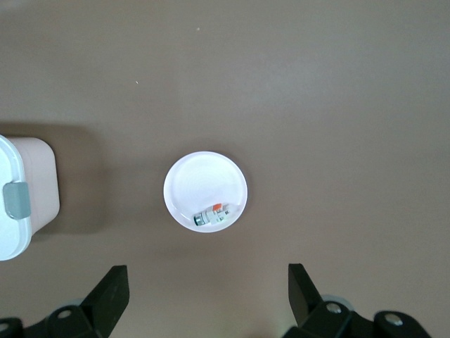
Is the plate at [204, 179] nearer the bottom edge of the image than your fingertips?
No.
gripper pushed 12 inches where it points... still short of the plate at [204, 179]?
yes
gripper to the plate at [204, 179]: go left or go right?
Left for the plate at [204, 179].
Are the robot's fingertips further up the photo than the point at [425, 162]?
No.
